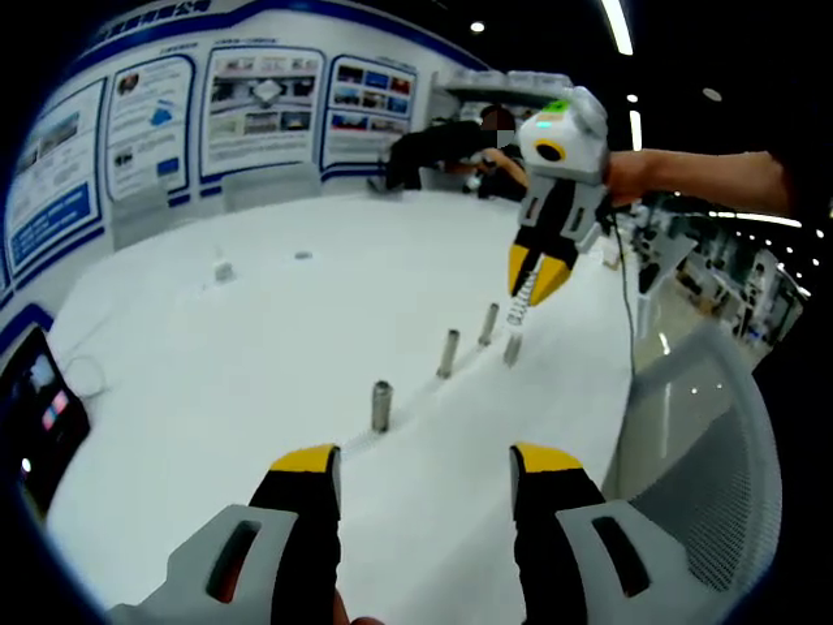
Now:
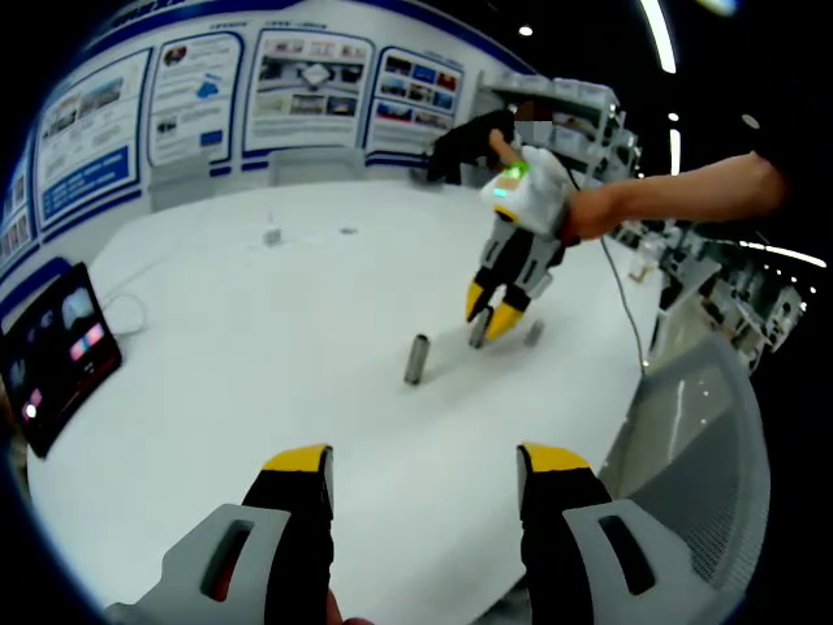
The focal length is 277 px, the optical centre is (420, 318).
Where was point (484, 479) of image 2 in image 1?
[474, 528]
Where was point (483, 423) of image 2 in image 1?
[466, 466]
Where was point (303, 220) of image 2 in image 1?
[258, 248]
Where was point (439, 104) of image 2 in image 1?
[394, 109]
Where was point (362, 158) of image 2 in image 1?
[318, 173]
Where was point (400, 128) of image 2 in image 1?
[356, 137]
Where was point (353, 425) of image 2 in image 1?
hidden
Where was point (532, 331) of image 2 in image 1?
[510, 346]
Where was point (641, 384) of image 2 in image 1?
[632, 384]
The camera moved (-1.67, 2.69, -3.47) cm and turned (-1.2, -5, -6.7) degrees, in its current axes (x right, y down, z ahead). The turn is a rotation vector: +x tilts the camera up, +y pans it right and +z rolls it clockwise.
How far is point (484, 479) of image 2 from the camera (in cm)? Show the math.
Same point in image 1: (474, 528)
Lens distortion: too large to triangulate
Depth by eye ≈ 19.7 cm
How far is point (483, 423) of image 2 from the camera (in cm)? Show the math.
Same point in image 1: (466, 466)
Lens distortion: too large to triangulate
Depth by eye ≈ 24.4 cm
